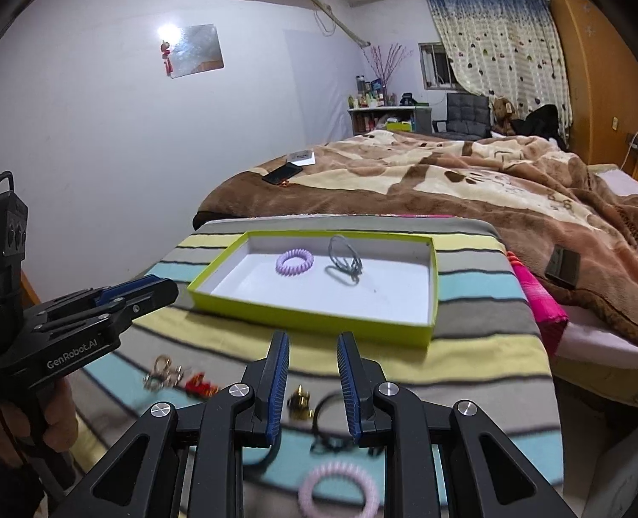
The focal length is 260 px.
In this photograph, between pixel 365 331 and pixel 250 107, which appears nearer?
pixel 365 331

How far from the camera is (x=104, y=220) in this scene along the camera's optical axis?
108.8 centimetres

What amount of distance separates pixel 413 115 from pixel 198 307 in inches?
98.29

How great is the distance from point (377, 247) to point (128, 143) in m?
1.506

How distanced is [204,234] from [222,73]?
1.517 meters

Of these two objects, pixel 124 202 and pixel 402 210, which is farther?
pixel 124 202

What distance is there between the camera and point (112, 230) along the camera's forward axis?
114.4 cm

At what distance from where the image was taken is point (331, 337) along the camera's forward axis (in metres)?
0.240

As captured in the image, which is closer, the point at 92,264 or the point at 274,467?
the point at 274,467

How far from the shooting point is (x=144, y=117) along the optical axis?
1088 millimetres

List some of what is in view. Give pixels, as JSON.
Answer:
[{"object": "purple coil hair tie", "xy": [295, 260]}, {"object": "pink coil hair tie", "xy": [338, 497]}, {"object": "lime-edged white tray", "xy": [433, 287]}, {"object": "black cord", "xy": [330, 422]}]

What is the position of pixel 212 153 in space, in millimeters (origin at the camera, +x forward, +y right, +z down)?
(1502, -684, -697)

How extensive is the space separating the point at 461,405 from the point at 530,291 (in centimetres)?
39.9

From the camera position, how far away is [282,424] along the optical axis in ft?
0.562

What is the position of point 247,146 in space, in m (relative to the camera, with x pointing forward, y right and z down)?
(1.683, -0.497, -0.806)

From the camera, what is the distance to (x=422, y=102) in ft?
7.118

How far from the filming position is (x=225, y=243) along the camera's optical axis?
459 mm

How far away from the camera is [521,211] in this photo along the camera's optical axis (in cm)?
51.8
